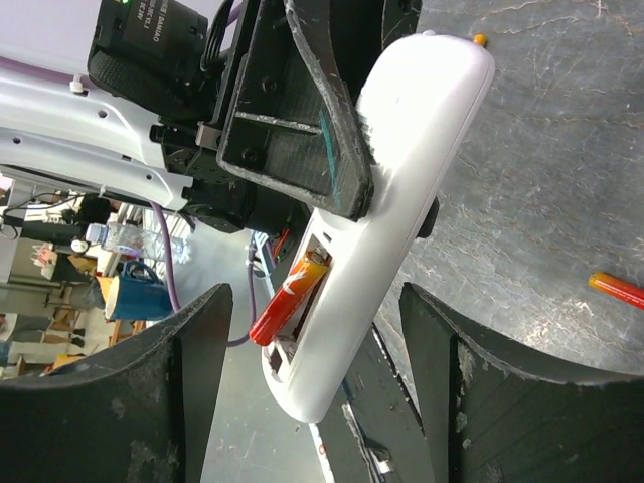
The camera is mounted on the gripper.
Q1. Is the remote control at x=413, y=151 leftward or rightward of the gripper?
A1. right

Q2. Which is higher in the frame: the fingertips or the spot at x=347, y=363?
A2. the fingertips

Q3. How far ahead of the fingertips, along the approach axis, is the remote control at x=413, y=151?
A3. 0.009 meters

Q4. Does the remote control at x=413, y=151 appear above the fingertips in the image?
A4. yes

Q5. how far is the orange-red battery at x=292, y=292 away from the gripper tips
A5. 0.009 meters

